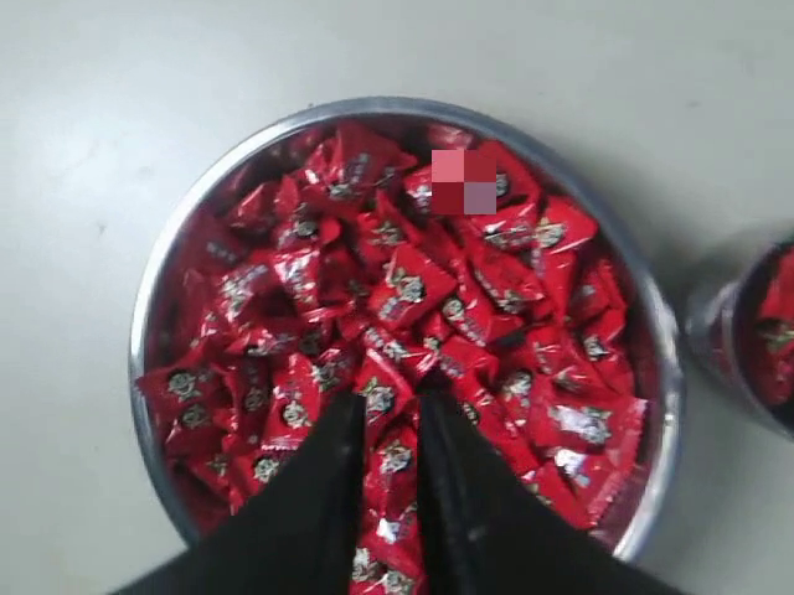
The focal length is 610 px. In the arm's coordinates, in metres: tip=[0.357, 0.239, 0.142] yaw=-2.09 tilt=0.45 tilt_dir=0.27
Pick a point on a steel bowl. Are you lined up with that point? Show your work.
Steel bowl: at (624, 529)
Spot straight below the gripper: (499, 335)
Gap right in the image ≈ 0.051 m
Gap up in the image ≈ -0.067 m
Image right, in the arm's axes = (cos(yaw), sin(yaw)) = (cos(-2.09), sin(-2.09)) = (-0.496, -0.868)
Image up, in the arm's axes = (-sin(yaw), cos(yaw)) = (0.868, -0.496)
Move = gap right × image right + gap up × image up = 0.051 × (-0.496, -0.868) + (-0.067) × (0.868, -0.496) = (-0.083, -0.011) m
Goal = tip + move = (0.357, 0.239) + (-0.083, -0.011) = (0.274, 0.228) m
Length of the move = √((-0.083)² + (-0.011)²) = 0.084 m
Lined up (within 0.02 m)? 0.084 ≥ 0.02, so no
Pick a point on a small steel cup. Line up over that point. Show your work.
Small steel cup: at (732, 278)
Spot straight below the gripper: (499, 335)
Gap right in the image ≈ 0.077 m
Gap up in the image ≈ 0.029 m
Image right, in the arm's axes = (cos(yaw), sin(yaw)) = (cos(-2.09), sin(-2.09)) = (-0.496, -0.868)
Image up, in the arm's axes = (-sin(yaw), cos(yaw)) = (0.868, -0.496)
Move = gap right × image right + gap up × image up = 0.077 × (-0.496, -0.868) + 0.029 × (0.868, -0.496) = (-0.013, -0.081) m
Goal = tip + move = (0.357, 0.239) + (-0.013, -0.081) = (0.344, 0.158) m
Length of the move = √((-0.013)² + (-0.081)²) = 0.082 m
Lined up to begin with (within 0.02 m)? 0.082 ≥ 0.02, so no
